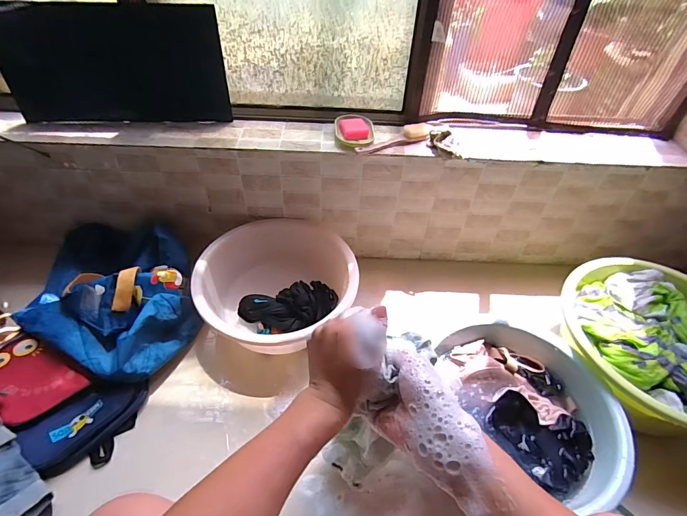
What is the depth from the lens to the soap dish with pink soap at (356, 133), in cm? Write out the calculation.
Edges: (334, 130), (373, 130)
Real span across the line of sight ≈ 9.7 cm
Apparent span = 373 - 334 = 39 px
Focal length ≈ 380 px
Distance = focal length · real span / apparent span = 380 · 9.7 / 39 = 94.5 cm
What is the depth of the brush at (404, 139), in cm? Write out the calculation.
Edges: (354, 149), (431, 131)
Real span across the line of sight ≈ 18.8 cm
Apparent span = √((431 - 354)² + (149 - 131)²) = 79 px
Distance = focal length · real span / apparent span = 380 · 18.8 / 79 = 90.4 cm
